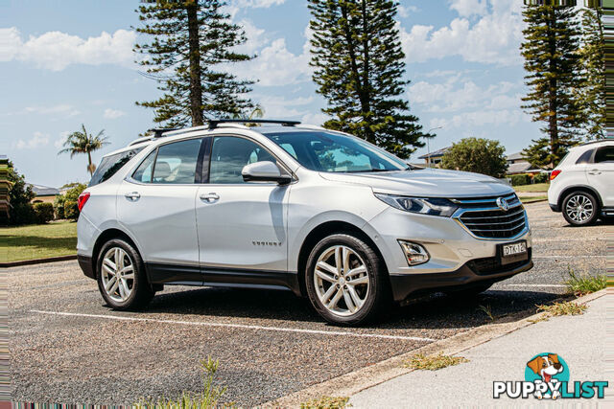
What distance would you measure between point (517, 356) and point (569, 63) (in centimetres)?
4309

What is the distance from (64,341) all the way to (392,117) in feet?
130

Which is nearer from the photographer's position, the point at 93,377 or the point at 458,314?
the point at 93,377

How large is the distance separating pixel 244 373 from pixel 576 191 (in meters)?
11.3

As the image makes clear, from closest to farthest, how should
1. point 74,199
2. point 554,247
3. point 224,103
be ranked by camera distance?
point 554,247 → point 224,103 → point 74,199

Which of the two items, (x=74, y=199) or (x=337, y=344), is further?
(x=74, y=199)

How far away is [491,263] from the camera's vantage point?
5426 millimetres

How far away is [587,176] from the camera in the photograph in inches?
533

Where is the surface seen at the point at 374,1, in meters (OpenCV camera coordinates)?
(4.39, -13.21, 42.28)

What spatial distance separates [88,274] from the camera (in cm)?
752

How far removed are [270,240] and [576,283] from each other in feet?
9.97

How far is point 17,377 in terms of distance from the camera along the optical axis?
190 inches

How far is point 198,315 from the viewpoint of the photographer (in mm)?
6734

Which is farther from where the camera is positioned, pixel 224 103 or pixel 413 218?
pixel 224 103

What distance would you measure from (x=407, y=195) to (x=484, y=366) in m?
1.85

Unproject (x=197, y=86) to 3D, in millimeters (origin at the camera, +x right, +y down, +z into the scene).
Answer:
(-5577, -5991, 33062)

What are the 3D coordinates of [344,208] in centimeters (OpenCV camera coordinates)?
(32, 3, 545)

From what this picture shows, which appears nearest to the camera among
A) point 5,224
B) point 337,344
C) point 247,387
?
point 5,224

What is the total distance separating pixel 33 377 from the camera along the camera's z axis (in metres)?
4.78

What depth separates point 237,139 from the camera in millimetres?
6500

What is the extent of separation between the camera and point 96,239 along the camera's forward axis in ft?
24.2

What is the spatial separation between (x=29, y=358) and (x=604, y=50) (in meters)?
4.84

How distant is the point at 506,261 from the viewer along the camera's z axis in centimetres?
552
